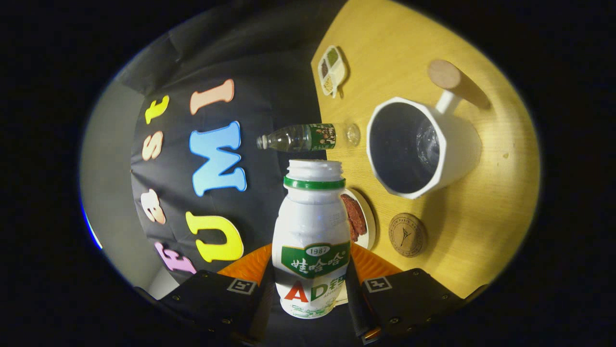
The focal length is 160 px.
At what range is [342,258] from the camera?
95 millimetres

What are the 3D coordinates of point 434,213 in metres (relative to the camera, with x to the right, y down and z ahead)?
(0.163, 0.052, 0.162)

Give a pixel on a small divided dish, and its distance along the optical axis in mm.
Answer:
(332,70), 345 mm

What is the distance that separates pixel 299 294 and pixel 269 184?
0.573 meters

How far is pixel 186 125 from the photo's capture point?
0.557 meters

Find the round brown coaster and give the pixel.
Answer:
(408, 234)

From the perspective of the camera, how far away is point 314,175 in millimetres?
90

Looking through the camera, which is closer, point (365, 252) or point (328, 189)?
point (328, 189)

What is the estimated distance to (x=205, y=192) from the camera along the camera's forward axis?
59.5 cm

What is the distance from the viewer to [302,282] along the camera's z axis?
8.8 cm

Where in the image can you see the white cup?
[414,147]

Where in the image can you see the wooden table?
(481, 226)

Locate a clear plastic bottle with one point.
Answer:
(308, 137)

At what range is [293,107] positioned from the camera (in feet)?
2.050

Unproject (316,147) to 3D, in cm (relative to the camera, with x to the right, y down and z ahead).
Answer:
(0.7, -7.4, 31.1)

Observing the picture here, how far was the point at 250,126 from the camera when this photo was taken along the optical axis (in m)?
0.607

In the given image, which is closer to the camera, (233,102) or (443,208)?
(443,208)

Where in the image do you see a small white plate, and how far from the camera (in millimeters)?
[369, 219], 300 millimeters

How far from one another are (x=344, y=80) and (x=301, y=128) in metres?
0.205

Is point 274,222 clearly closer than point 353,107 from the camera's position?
No

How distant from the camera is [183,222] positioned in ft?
1.911

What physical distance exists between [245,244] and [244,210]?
0.622 feet

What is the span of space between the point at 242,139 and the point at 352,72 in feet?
1.704
